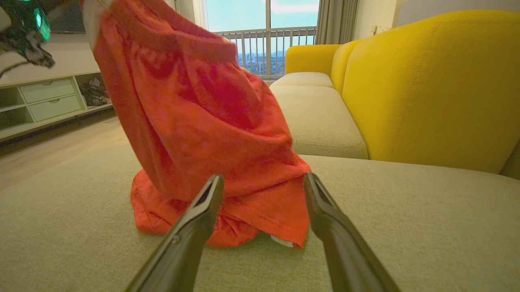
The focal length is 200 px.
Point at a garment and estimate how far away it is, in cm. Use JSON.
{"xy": [194, 117], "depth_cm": 19.8}
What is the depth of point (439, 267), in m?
0.204
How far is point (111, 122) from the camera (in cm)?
209.3
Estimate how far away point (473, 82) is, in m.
0.410
